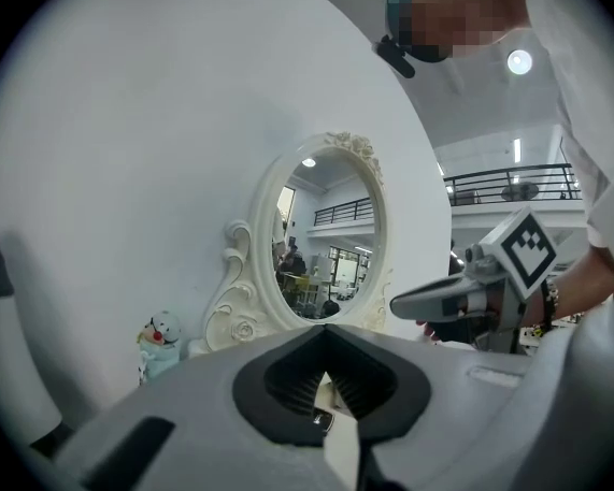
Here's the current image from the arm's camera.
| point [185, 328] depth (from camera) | 0.309 meters |
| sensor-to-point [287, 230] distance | 0.439 meters |
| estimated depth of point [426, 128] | 2.967 meters |
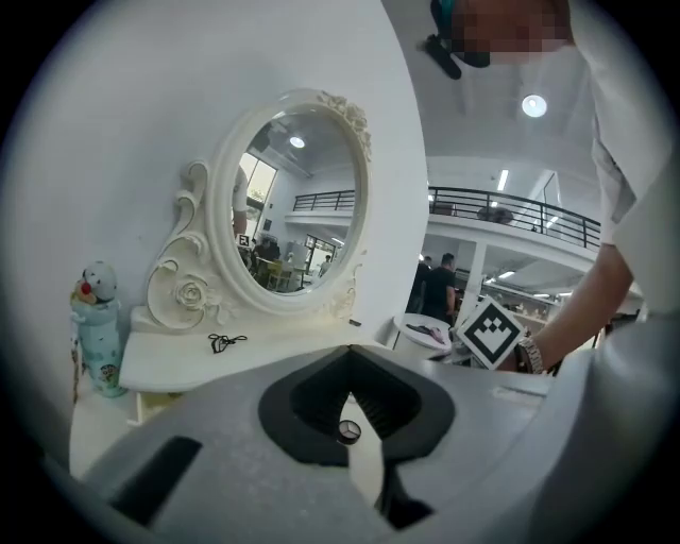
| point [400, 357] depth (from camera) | 0.085 meters |
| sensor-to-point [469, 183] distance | 3.343 meters |
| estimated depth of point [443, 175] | 3.698 meters |
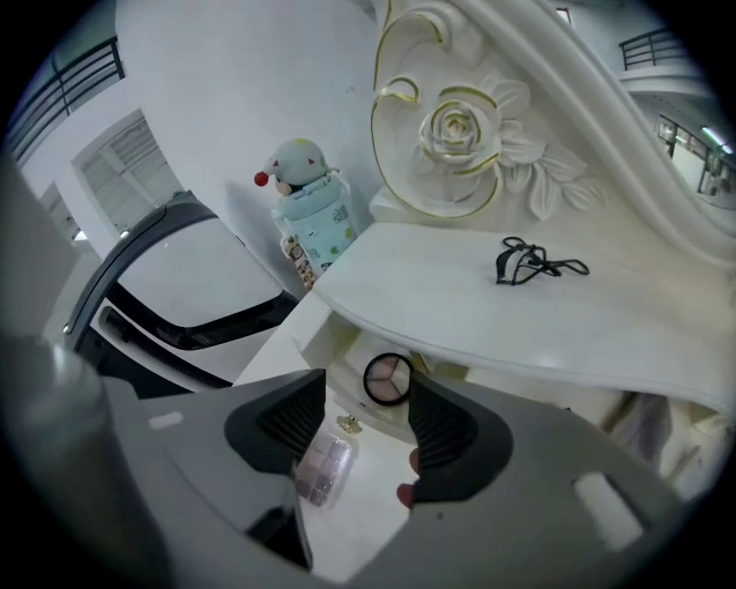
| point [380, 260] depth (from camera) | 0.177 meters |
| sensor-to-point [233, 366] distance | 0.355 meters |
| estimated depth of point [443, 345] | 0.105 meters |
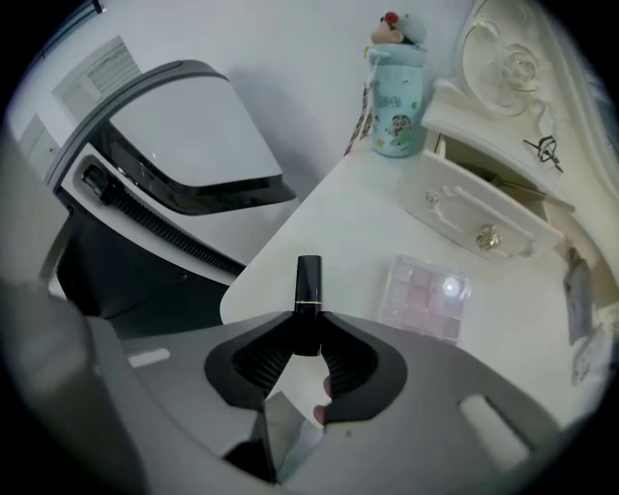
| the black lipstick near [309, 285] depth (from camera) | 0.118 meters |
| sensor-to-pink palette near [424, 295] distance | 0.108 meters |
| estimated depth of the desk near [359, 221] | 0.167 meters |
